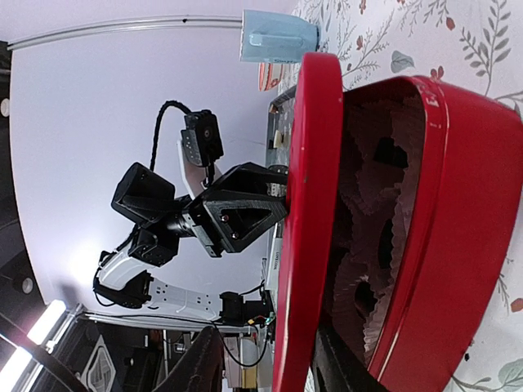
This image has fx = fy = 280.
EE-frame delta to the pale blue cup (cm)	right 1.6, up 13.6, forward 32.3
